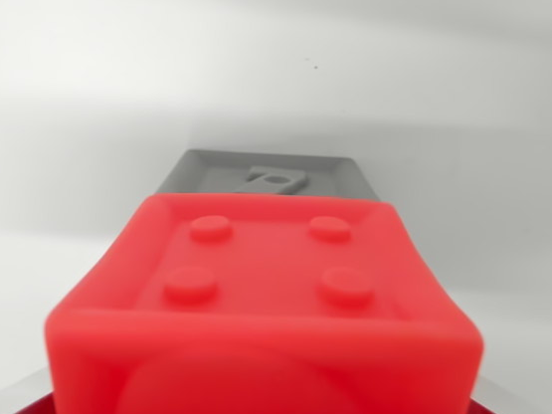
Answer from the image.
[request] distance from camera to point (x=217, y=129) (cm)? Just the number.
[reply] 16.1
[request] how far away is point (x=441, y=128) from the camera in this shot
Give it in cm. Just the number.
[reply] 16.0
[request] What's the range from the camera to point (x=241, y=369) (cm)? Just the number.
[reply] 6.8
[request] Can you see whether point (x=17, y=351) or point (x=127, y=71) is farther from the camera?
[reply] point (x=17, y=351)
[request] What's the distance from my viewpoint to point (x=429, y=168) (cm)? Just the number.
[reply] 16.4
[request] Give the depth of point (x=369, y=51) relative to the camera. Give it in cm. Just the number.
[reply] 15.3
